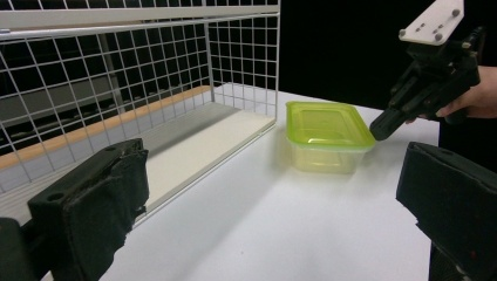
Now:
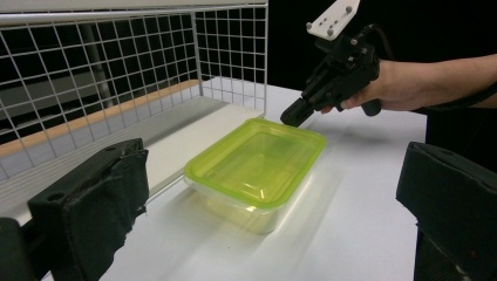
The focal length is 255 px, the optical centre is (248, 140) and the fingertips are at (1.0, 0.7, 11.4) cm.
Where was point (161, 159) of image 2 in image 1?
[174, 165]
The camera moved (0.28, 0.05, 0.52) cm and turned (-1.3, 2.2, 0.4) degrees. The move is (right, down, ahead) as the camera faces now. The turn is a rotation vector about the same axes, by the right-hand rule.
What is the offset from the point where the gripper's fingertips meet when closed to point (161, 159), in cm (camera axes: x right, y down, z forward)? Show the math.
Same point in image 1: (174, 165)
Lens distortion: small
Corrected for the turn = (174, 165) rotated by (1.3, -2.2, -0.4) degrees = (164, 160)
Shift in x = 164 - 161 = 3 px, too small to triangulate
Estimated depth ≈ 33.0 cm
Right of the camera = (x - centre x) * depth / focal length = (161 - 248) * 33.0 / 255 = -11.3 cm
Down from the camera = (y - centre y) * depth / focal length = (159 - 140) * 33.0 / 255 = 2.5 cm
From the fingertips = (right, down, depth) - fingertips = (-11.3, 2.5, 33.0) - (1.0, 0.7, 11.4) = (-12.3, 1.8, 21.6) cm
Between the fingers? no
